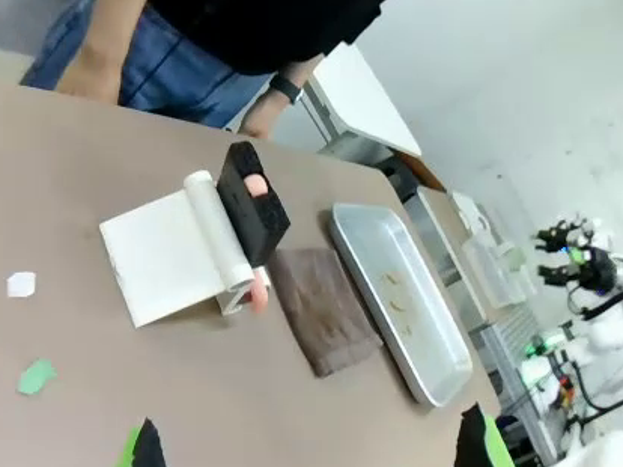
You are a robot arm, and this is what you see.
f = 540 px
Operator: Looking at this photo, what's the depth of pixel (379, 335)?
Robot: 794 millimetres
Operator: Looking at this photo, what's the depth of pixel (26, 116)?
Robot: 463 millimetres
Operator: Does pixel (584, 252) lie farther from the camera than pixel (419, 104)? Reply YES or NO.
Robot: NO
